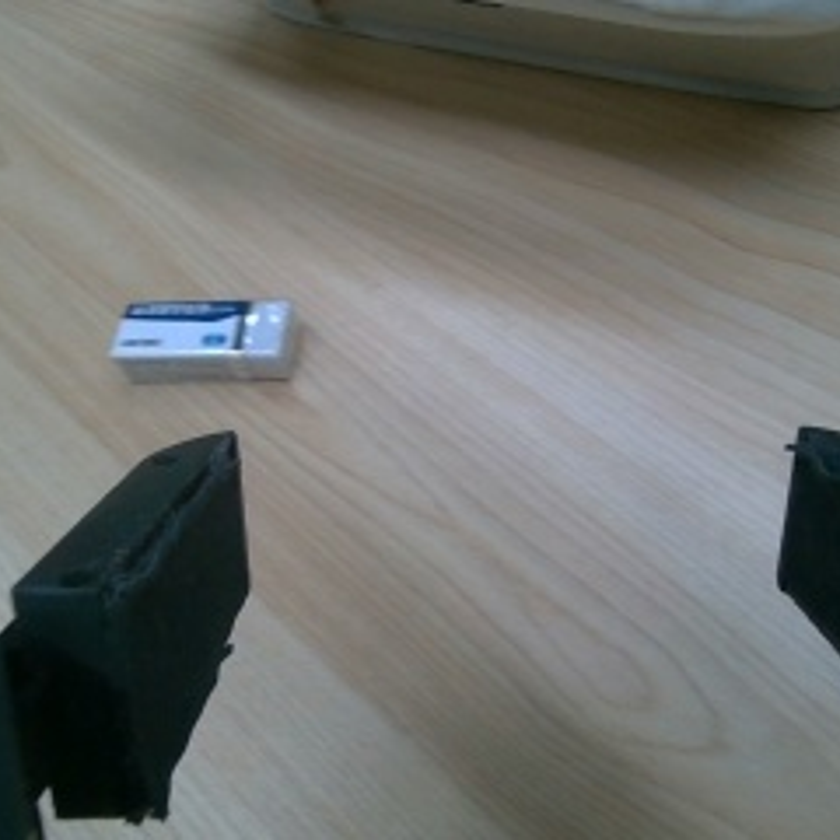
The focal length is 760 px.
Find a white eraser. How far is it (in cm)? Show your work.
Pixel: (187, 341)
Edges: (113, 341), (292, 341)
Span in the image = 292 - 113 = 179 px
True span ≈ 4.5 cm
Depth = focal length · true span / span in the image = 760 · 4.5 / 179 = 19.1 cm
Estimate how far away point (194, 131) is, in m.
0.243
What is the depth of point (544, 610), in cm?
15.2
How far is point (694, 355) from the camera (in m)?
0.181
